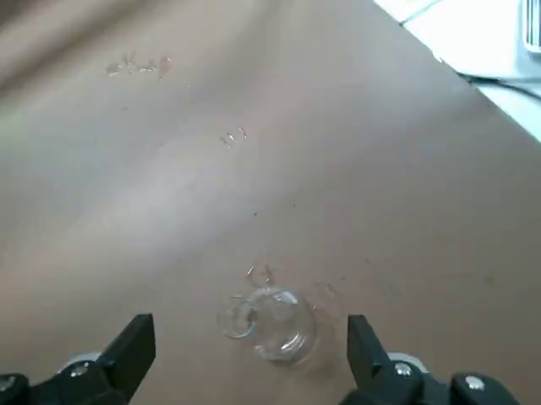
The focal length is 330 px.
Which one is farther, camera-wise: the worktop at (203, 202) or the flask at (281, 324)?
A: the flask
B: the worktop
B: the worktop
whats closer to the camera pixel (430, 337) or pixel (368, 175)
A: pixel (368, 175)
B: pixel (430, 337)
B: pixel (430, 337)
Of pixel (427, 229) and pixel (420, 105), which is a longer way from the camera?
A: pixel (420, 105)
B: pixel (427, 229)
A: pixel (420, 105)
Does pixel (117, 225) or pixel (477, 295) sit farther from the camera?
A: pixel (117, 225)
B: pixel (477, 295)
A: pixel (117, 225)
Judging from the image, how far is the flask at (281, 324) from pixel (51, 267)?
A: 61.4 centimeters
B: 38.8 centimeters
B: 38.8 centimeters
